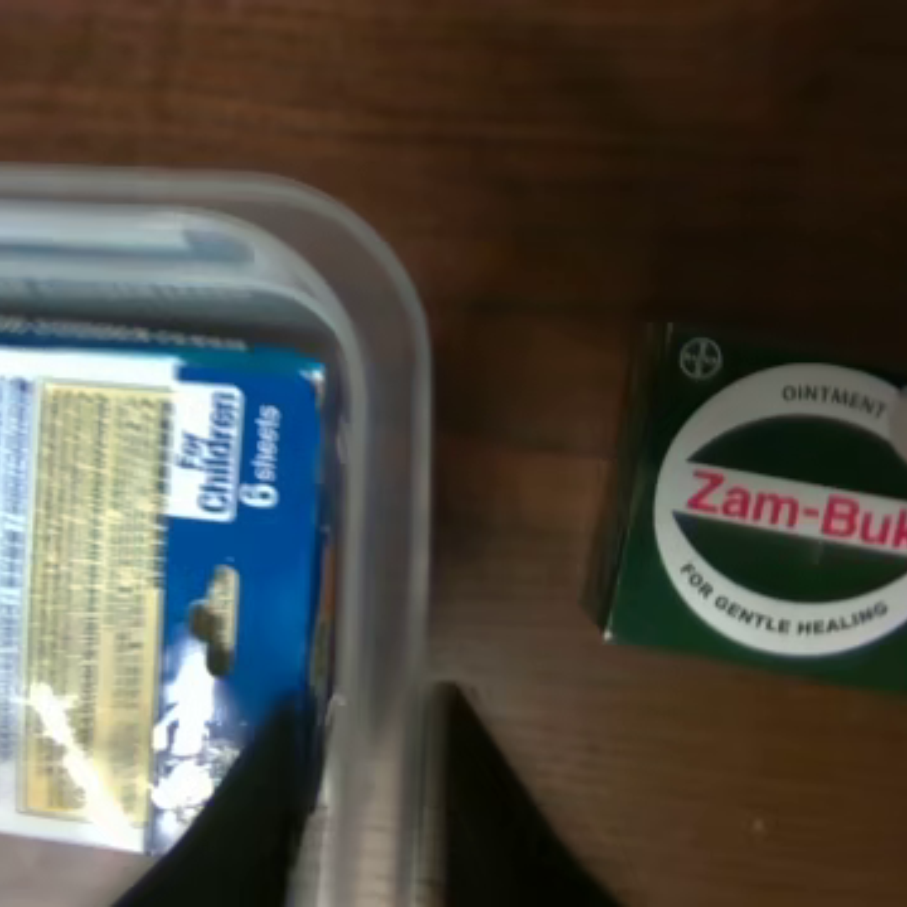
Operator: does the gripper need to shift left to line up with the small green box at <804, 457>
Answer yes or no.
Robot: no
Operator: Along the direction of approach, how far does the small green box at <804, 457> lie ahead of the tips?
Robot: roughly 68 mm
